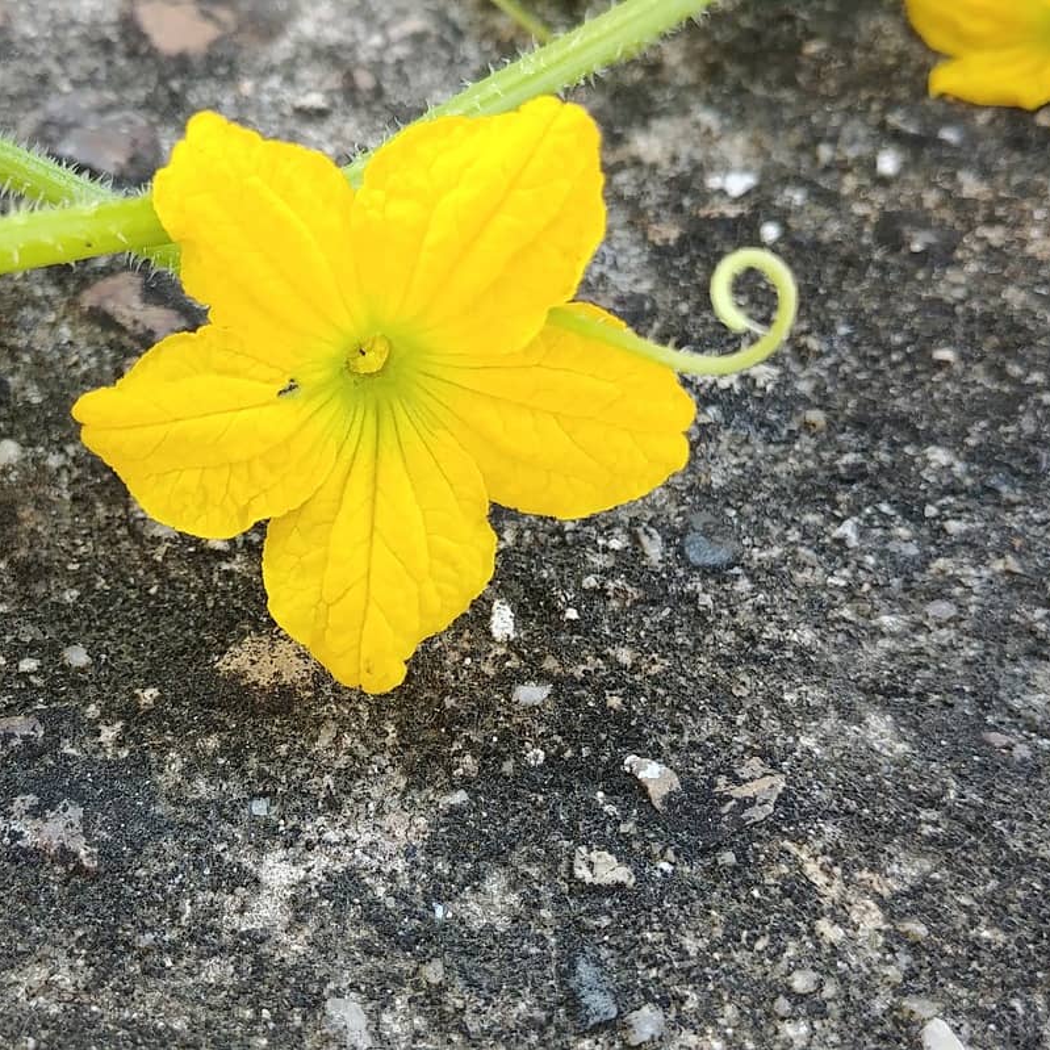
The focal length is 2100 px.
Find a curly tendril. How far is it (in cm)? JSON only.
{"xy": [722, 313], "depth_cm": 12.5}
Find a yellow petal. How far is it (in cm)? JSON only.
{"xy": [383, 551], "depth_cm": 13.1}
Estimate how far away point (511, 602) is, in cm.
14.6
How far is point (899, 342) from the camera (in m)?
0.165
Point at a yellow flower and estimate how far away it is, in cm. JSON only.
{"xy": [385, 372], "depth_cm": 13.3}
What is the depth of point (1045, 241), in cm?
17.5
